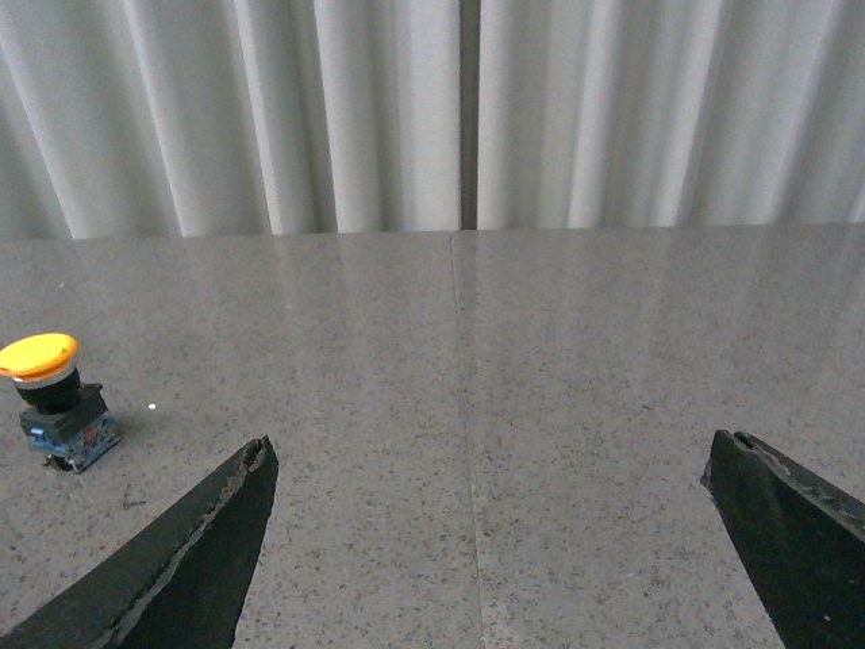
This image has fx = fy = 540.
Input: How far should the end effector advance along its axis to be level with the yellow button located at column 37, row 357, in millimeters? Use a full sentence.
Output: The approach-axis offset between the TCP and the yellow button located at column 37, row 357 is 174 millimeters.
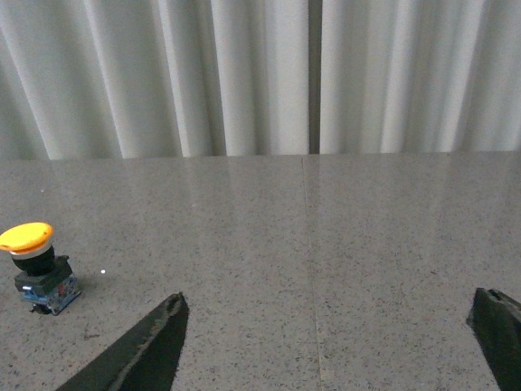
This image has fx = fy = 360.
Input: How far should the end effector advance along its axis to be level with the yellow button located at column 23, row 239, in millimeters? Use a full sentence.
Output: The approach-axis offset between the TCP and the yellow button located at column 23, row 239 is 173 millimeters.
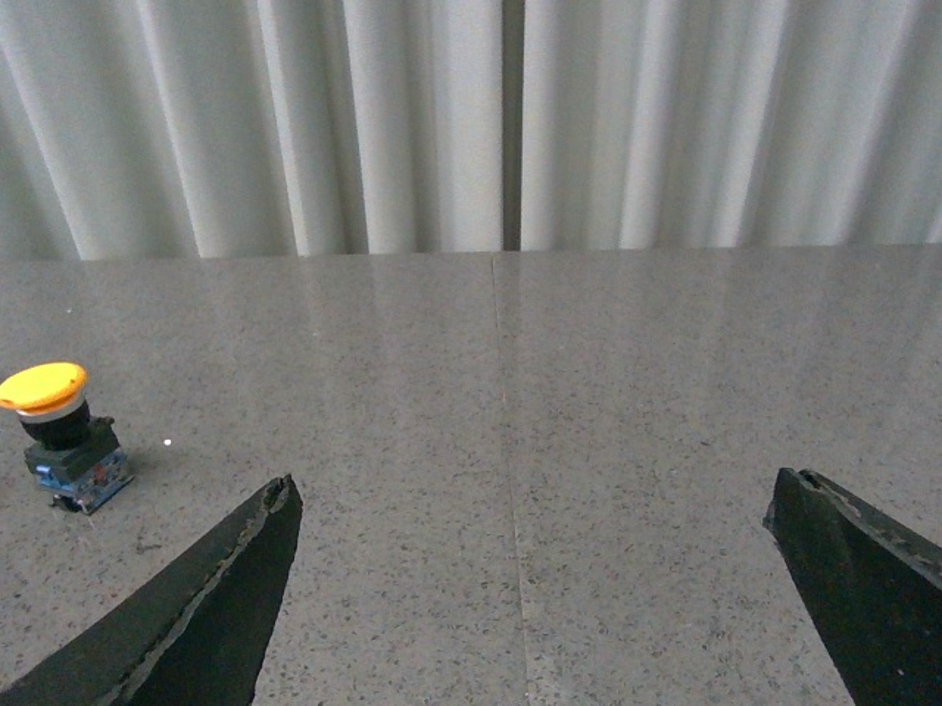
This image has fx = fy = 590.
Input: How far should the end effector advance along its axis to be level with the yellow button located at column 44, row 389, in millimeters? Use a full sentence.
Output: The approach-axis offset between the TCP and the yellow button located at column 44, row 389 is 175 millimeters.
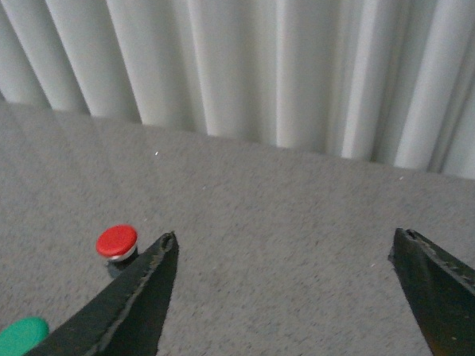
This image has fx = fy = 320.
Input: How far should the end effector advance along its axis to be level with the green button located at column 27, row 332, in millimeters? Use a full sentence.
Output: The approach-axis offset between the TCP and the green button located at column 27, row 332 is 63 millimeters.
